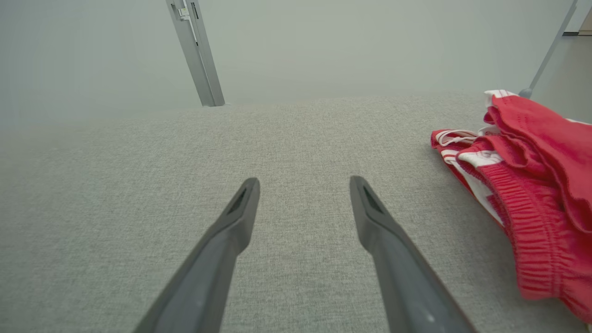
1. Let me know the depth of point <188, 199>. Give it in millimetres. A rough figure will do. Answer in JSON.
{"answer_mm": 211}
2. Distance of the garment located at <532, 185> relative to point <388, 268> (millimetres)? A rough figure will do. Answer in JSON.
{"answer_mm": 129}
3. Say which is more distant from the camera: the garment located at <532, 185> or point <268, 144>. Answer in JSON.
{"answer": "point <268, 144>"}
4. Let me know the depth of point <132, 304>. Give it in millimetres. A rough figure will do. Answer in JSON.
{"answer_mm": 146}
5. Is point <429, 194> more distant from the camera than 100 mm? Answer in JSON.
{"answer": true}
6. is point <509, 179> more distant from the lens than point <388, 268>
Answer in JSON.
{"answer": true}
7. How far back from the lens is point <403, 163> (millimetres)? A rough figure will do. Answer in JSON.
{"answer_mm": 234}
